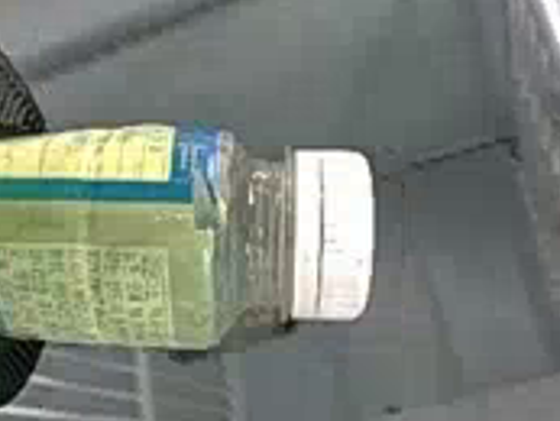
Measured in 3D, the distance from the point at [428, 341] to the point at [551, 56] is 14.3 inches.
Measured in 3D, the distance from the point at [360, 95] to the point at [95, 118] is 6.9 inches.
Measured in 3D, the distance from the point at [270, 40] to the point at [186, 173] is 10.7 inches.
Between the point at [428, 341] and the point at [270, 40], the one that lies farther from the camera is the point at [428, 341].
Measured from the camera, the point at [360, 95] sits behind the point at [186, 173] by 13.0 inches.
